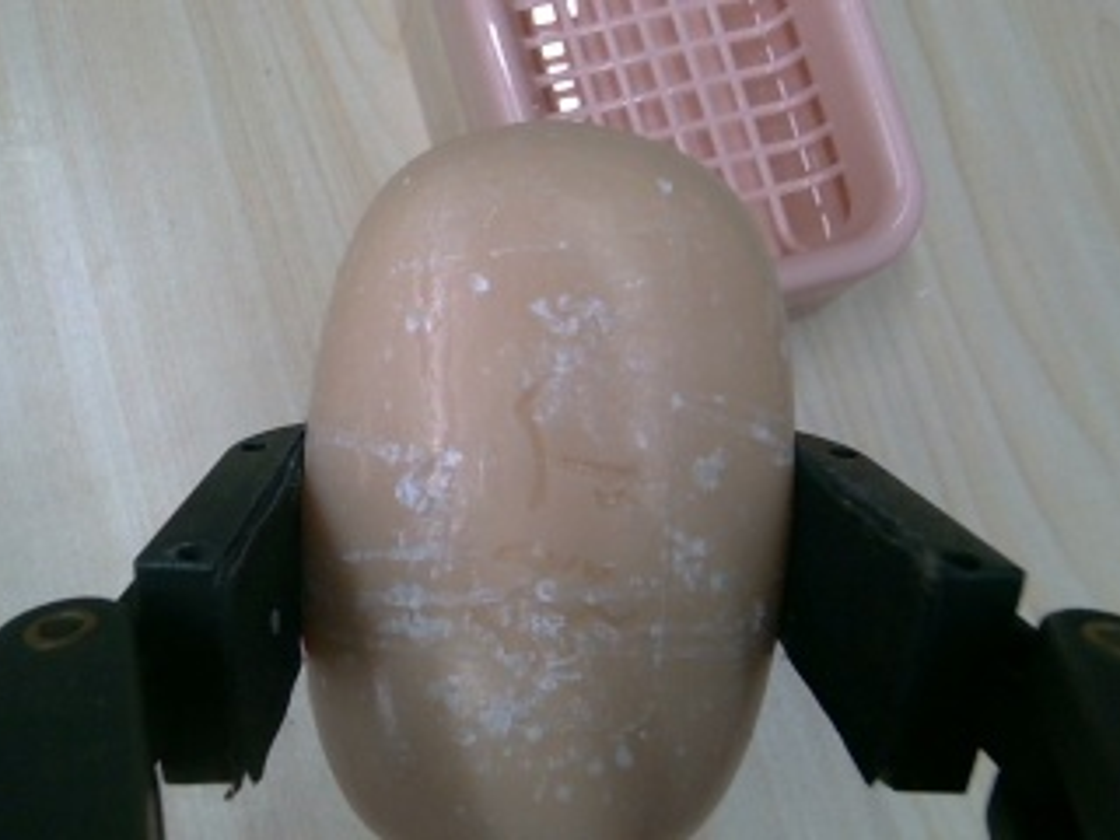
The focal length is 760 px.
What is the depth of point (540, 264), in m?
0.071
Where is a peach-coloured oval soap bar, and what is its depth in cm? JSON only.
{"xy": [547, 502], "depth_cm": 7.1}
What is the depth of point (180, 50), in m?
0.192
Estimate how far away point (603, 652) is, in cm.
7.1
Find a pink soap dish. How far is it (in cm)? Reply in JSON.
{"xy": [747, 78], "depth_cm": 17.4}
